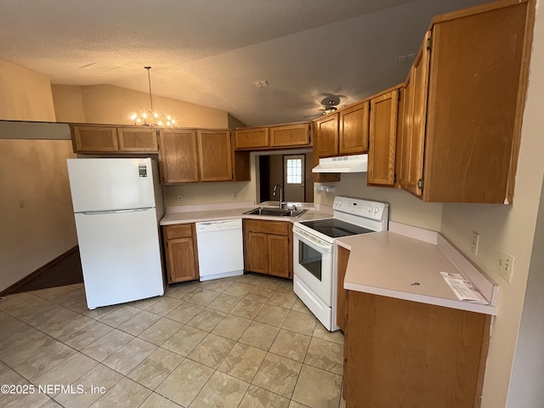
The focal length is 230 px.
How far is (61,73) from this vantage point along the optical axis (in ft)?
11.4

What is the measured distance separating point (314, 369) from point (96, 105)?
18.8ft

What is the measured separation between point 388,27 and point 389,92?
1111 millimetres

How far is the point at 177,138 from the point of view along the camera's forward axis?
3.11 m

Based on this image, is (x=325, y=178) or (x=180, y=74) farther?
(x=180, y=74)

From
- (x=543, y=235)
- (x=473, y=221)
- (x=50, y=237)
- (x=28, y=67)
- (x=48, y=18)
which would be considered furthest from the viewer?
(x=50, y=237)

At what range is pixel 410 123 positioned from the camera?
135 cm

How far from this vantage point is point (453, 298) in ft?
3.53

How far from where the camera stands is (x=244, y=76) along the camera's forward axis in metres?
3.44

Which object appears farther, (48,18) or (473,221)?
(48,18)

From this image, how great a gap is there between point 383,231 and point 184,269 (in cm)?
250

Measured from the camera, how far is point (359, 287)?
1247 millimetres

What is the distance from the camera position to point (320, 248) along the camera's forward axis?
214 centimetres

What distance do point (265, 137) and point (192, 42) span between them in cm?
134

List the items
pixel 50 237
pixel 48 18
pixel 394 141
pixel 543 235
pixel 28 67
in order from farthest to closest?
pixel 50 237 > pixel 28 67 > pixel 48 18 > pixel 394 141 > pixel 543 235

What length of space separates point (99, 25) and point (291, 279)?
342cm

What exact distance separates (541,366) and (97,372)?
268 cm

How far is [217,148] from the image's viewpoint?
3.31 meters

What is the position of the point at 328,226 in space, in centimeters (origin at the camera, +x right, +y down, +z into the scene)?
(62, 25, 250)

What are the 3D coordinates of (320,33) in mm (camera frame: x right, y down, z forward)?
(504, -1788, 2385)

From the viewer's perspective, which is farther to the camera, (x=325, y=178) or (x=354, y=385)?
(x=325, y=178)

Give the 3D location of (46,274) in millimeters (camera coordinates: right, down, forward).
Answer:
(-3475, 1080, 3500)

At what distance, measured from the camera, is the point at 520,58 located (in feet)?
2.89
